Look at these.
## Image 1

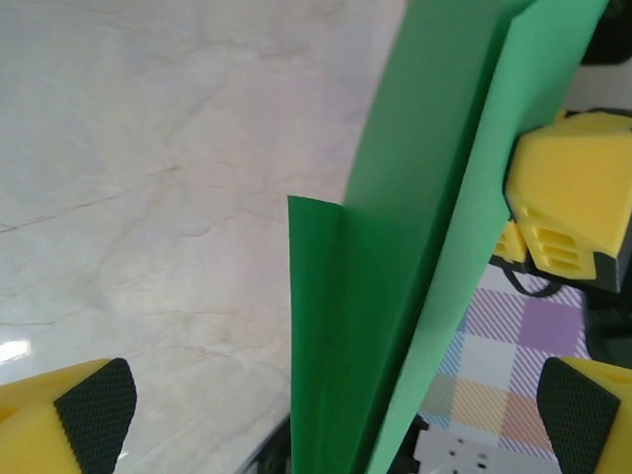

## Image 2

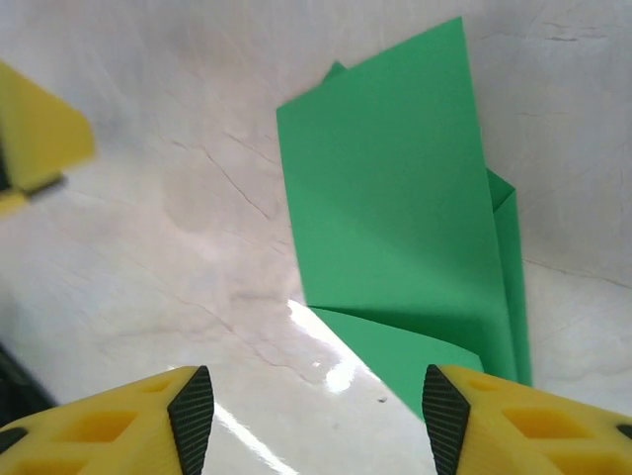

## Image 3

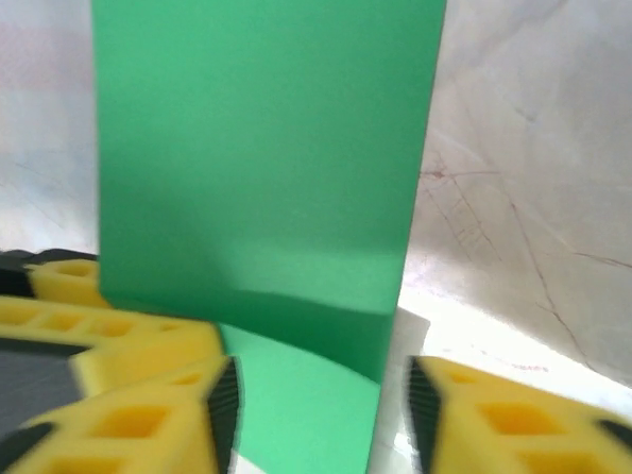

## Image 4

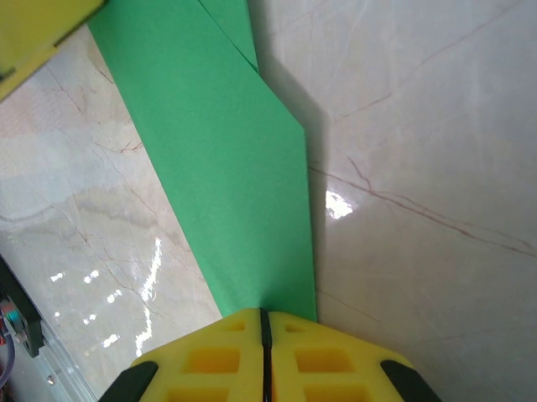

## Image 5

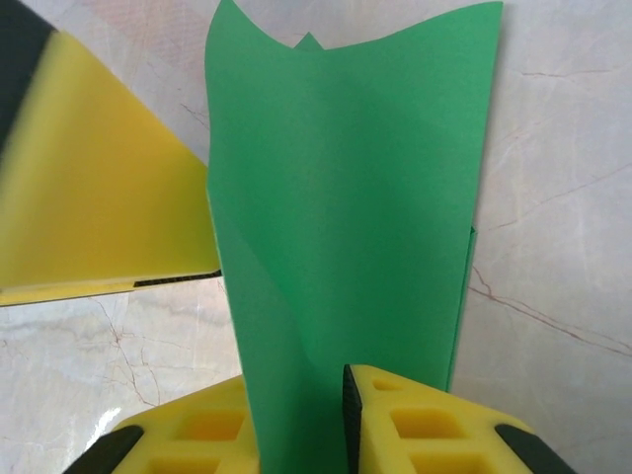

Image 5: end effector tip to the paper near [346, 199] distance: 5.0 centimeters.
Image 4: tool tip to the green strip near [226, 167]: 4.8 centimeters.
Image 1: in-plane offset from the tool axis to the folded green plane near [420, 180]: 2.0 centimeters to the right / 3.9 centimeters up.
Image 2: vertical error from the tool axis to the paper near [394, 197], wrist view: 1.8 centimeters up.
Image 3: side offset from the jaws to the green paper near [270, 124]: 1.5 centimeters to the left.
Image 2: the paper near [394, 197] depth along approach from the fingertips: 8.2 centimeters.
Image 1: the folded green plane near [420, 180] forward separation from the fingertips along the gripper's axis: 2.3 centimeters.
